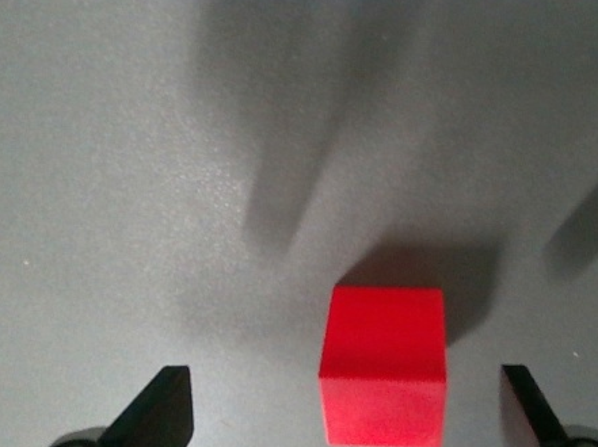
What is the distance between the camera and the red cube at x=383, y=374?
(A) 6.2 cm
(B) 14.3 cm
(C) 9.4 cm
(B)

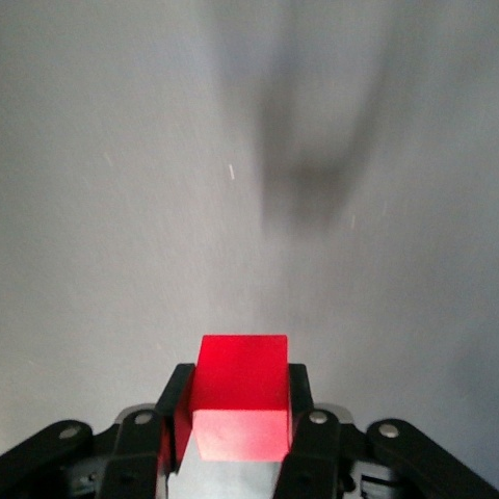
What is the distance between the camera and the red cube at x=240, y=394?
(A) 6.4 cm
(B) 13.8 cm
(B)

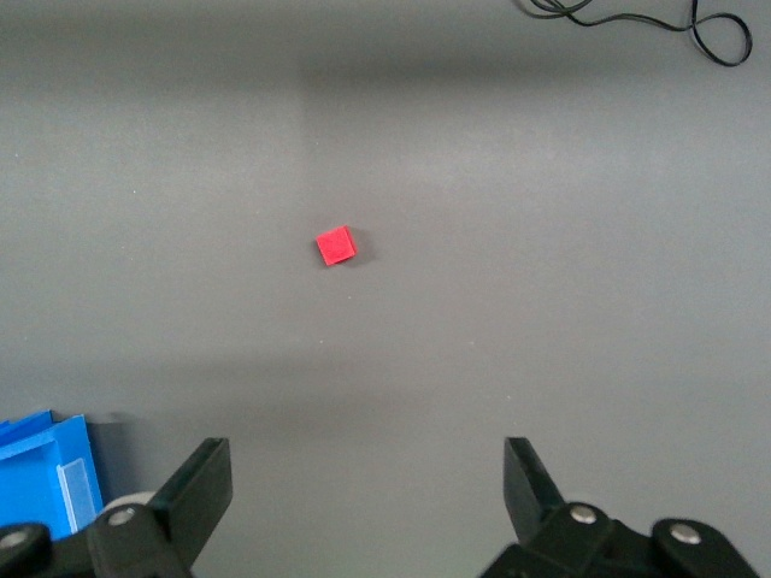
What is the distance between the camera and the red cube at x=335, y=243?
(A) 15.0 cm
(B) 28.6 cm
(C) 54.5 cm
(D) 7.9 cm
(C)

